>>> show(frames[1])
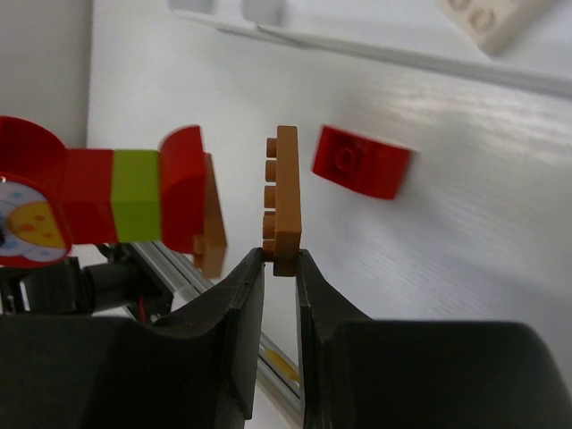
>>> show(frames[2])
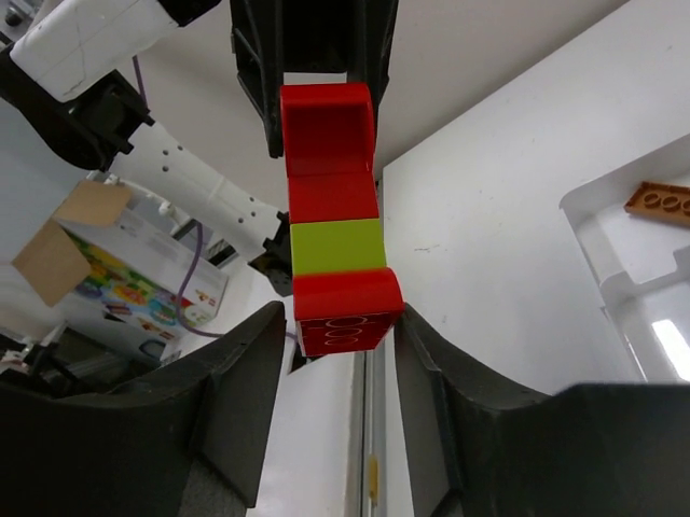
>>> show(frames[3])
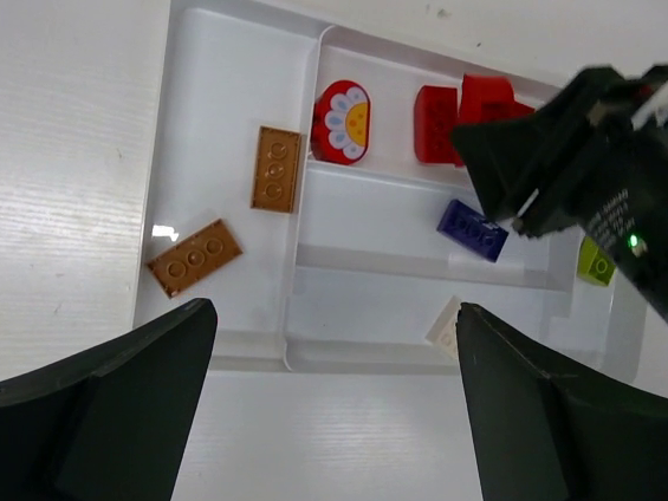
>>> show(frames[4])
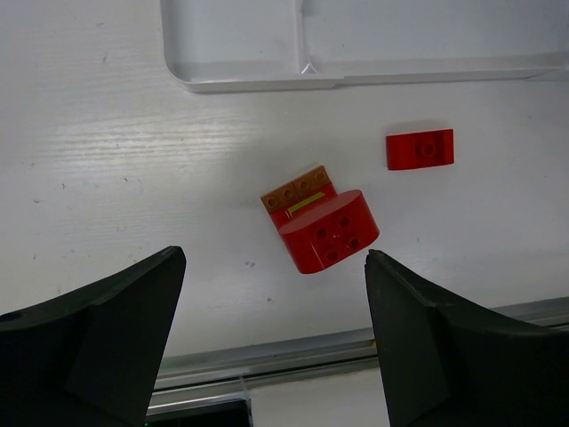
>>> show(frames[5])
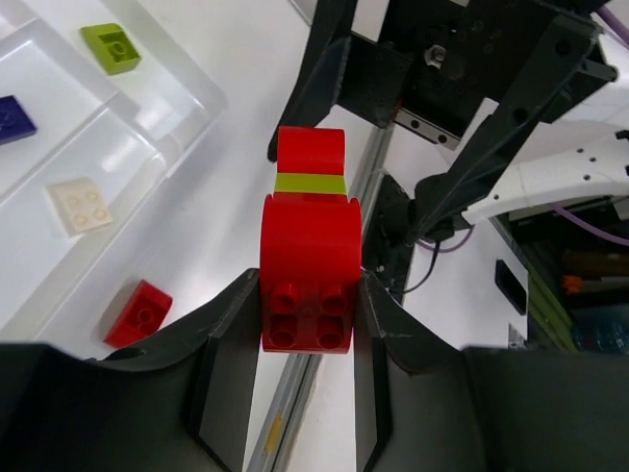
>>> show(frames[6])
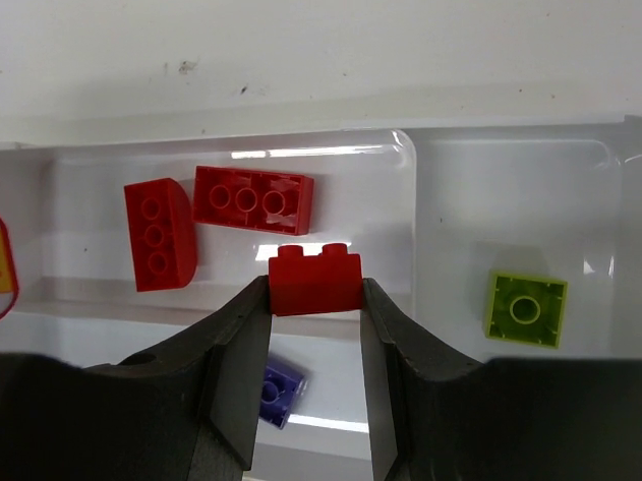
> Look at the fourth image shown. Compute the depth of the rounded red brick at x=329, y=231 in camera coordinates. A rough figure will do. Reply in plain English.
The z-distance from the camera to the rounded red brick at x=329, y=231 is 220 mm.
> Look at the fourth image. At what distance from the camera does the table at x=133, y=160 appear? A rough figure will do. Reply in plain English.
The camera depth at the table at x=133, y=160 is 297 mm.
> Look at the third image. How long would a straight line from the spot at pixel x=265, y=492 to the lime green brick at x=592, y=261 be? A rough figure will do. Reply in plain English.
The lime green brick at x=592, y=261 lies at a distance from the spot at pixel x=265, y=492 of about 368 mm.
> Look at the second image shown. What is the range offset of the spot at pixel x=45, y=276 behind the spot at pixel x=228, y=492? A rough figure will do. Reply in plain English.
Measured from the camera, the spot at pixel x=45, y=276 sits behind the spot at pixel x=228, y=492 by 683 mm.
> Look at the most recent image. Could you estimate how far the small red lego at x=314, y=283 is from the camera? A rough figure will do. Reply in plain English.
The camera's distance to the small red lego at x=314, y=283 comes out to 139 mm.
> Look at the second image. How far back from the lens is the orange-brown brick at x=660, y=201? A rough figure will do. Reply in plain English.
Looking through the camera, the orange-brown brick at x=660, y=201 is about 367 mm away.
